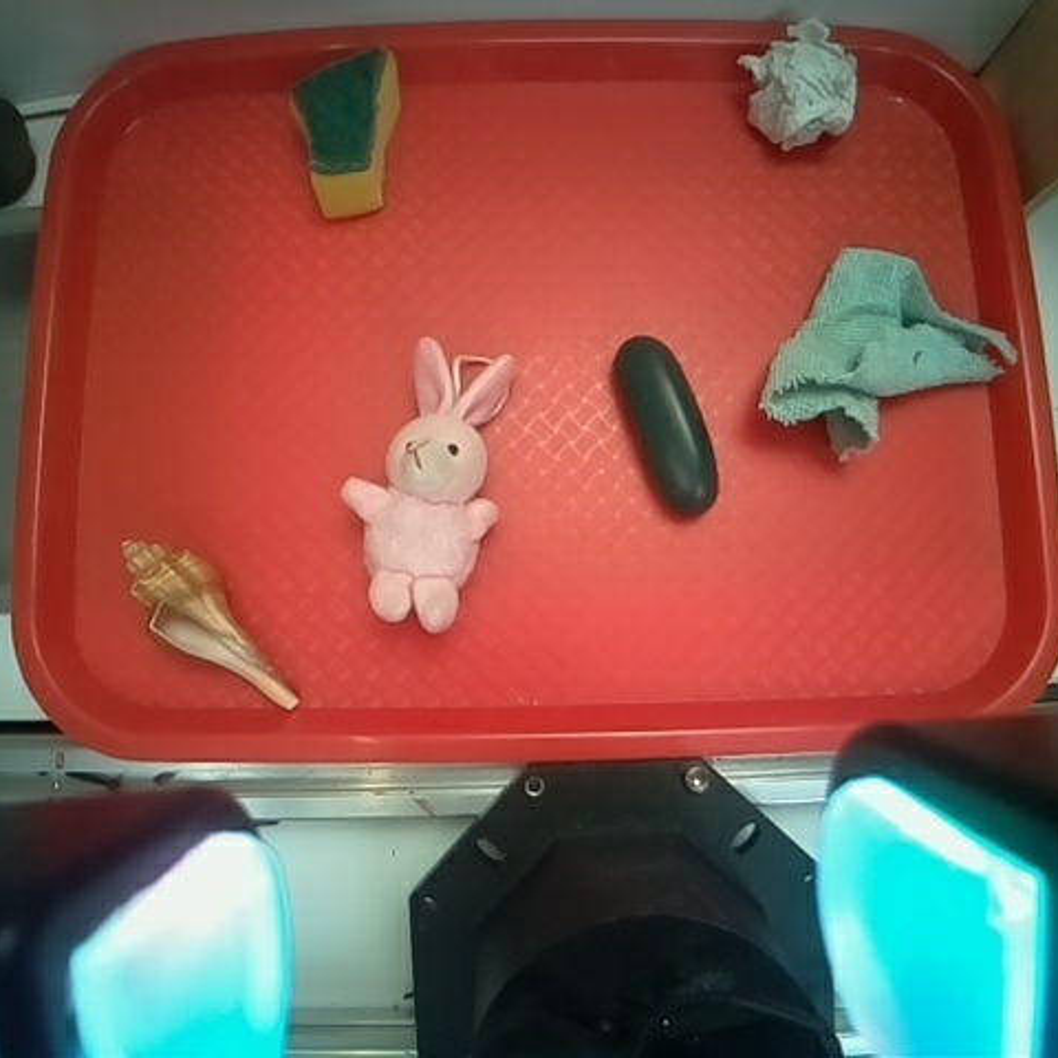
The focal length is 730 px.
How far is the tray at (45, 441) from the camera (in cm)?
31.1
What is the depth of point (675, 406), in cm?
28.7
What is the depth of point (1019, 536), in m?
0.30
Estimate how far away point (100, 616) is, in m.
0.30
